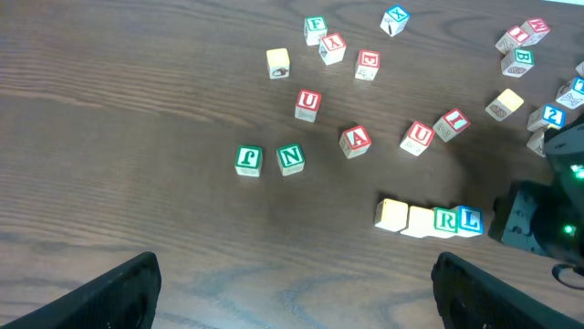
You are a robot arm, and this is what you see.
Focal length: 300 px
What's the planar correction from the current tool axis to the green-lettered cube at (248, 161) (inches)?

The sideways and vertical offset from the gripper's axis to the green-lettered cube at (248, 161) is 2.2 in to the left and 3.5 in down.

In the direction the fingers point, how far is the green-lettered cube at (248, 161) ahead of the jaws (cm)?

Depth-wise, along the approach, the green-lettered cube at (248, 161) lies in front of the fingers by 26.5 cm.

